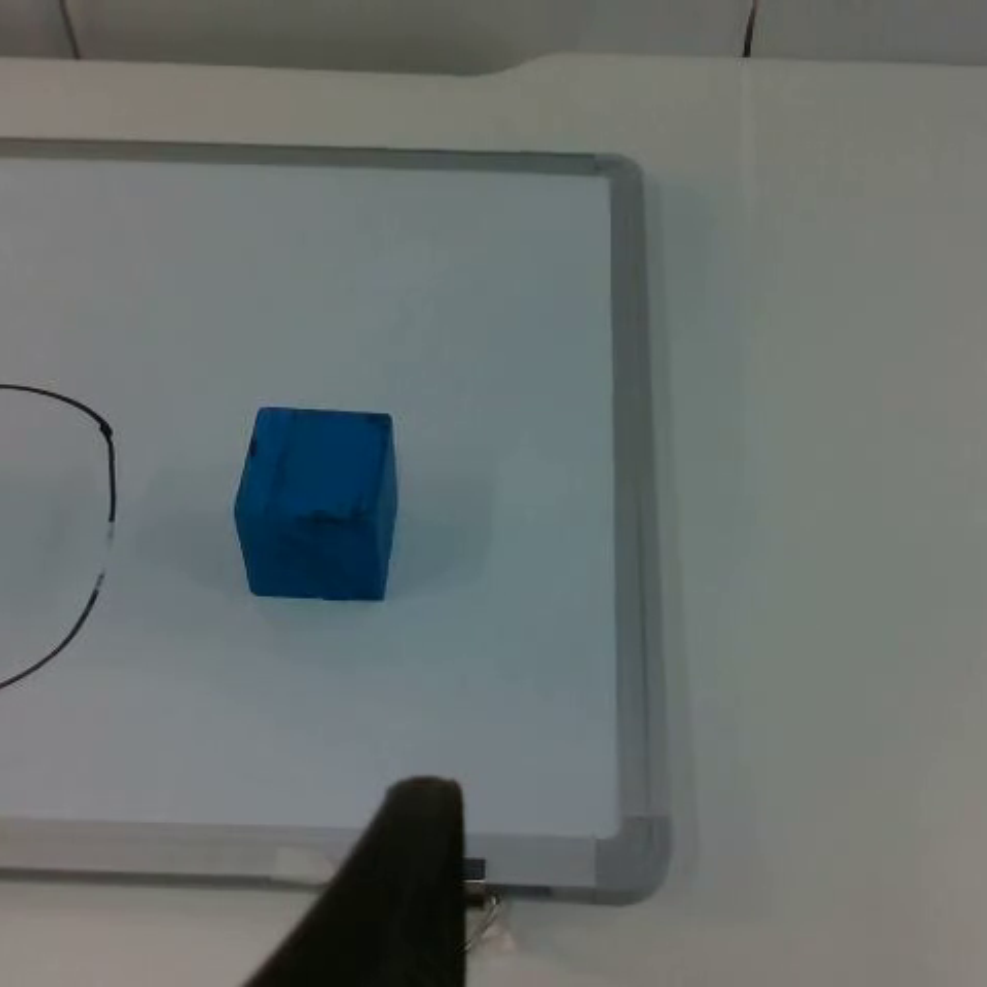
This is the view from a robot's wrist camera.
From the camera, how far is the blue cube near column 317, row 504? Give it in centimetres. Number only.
42.5

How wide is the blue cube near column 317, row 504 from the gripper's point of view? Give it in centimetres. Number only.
5.8

